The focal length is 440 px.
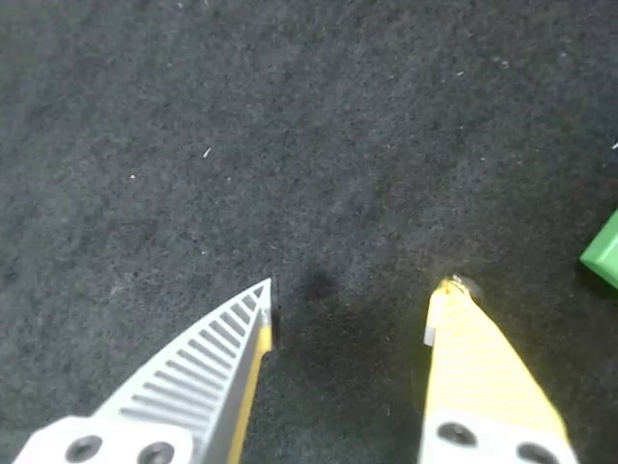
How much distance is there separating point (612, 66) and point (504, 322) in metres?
0.081

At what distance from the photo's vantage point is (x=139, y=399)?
0.270 ft

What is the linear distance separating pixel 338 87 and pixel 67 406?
130mm

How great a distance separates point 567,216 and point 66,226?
15.1cm

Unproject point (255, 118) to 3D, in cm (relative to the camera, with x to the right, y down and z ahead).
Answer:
(-1.3, -3.3, 13.4)

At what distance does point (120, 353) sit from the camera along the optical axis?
0.451 feet

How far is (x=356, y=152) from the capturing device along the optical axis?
132 millimetres

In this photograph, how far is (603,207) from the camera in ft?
0.419

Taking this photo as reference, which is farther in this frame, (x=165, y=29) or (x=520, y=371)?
(x=165, y=29)

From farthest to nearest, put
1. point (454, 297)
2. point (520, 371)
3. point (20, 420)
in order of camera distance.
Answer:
point (20, 420) > point (454, 297) > point (520, 371)

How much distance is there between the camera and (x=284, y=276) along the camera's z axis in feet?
0.440

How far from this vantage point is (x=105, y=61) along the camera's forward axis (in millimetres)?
136

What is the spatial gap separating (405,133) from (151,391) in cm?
9.6

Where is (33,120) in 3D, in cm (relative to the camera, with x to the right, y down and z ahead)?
(-8.3, -3.3, 13.8)

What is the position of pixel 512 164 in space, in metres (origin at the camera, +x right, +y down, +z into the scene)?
(0.063, -0.018, 0.129)

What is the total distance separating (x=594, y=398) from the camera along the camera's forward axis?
129 millimetres

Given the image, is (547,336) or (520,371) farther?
(547,336)

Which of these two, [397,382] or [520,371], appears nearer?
[520,371]

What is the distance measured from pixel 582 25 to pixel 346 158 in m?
0.078

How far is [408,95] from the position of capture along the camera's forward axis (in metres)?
0.131

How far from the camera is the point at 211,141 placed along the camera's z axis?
0.135 m

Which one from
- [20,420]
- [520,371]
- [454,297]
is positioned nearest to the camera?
[520,371]

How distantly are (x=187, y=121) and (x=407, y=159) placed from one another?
6.8 cm
